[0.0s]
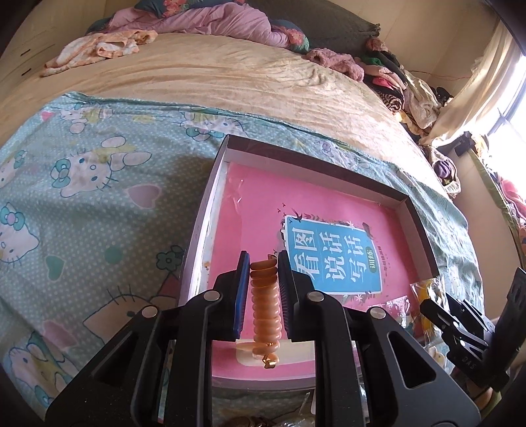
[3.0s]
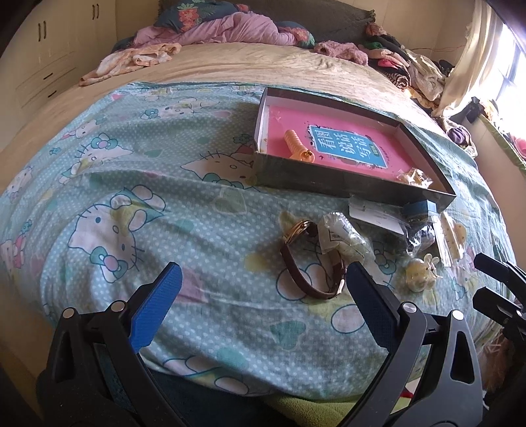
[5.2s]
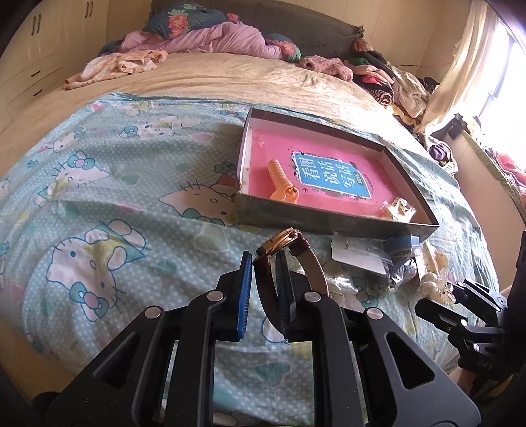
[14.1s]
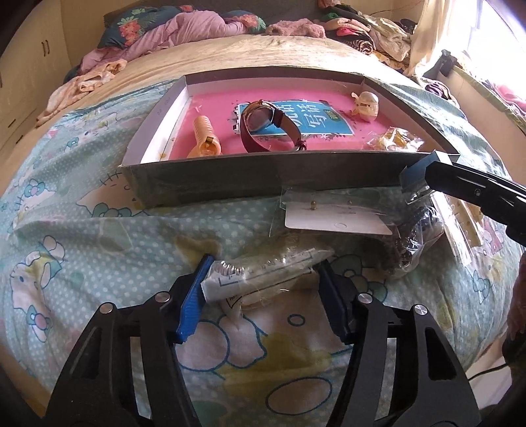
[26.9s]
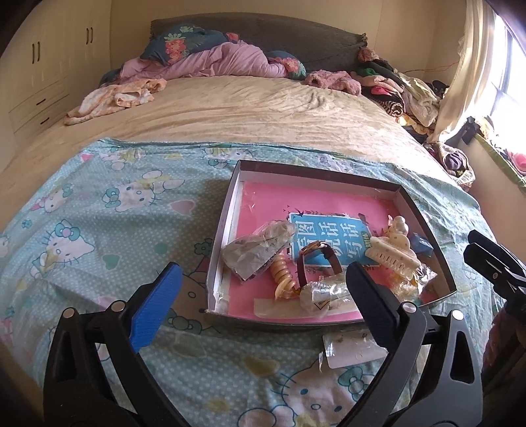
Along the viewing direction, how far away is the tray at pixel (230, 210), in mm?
249 mm

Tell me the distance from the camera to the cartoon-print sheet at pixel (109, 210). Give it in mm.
229 mm

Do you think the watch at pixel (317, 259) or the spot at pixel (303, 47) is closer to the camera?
the watch at pixel (317, 259)

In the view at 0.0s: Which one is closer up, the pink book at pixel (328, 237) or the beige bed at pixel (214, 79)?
the pink book

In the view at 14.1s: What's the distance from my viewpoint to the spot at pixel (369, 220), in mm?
112 mm

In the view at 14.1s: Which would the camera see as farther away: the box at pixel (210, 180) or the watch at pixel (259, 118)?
the watch

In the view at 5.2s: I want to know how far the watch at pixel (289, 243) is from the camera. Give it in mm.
120 mm

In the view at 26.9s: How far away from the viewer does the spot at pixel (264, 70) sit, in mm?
1128 mm

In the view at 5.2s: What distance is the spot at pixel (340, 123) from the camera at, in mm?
468 mm

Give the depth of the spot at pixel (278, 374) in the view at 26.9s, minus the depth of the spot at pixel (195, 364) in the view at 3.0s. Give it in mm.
22 mm

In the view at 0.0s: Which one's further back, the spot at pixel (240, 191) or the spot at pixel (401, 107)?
the spot at pixel (401, 107)

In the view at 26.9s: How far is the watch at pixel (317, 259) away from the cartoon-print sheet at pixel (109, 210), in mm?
289 mm

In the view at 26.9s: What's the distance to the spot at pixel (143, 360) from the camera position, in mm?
120 mm

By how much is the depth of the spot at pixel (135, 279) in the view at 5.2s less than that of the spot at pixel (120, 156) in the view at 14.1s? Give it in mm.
37 mm

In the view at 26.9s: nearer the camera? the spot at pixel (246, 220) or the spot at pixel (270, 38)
the spot at pixel (246, 220)

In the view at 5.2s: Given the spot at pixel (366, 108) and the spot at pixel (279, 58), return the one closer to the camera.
the spot at pixel (366, 108)

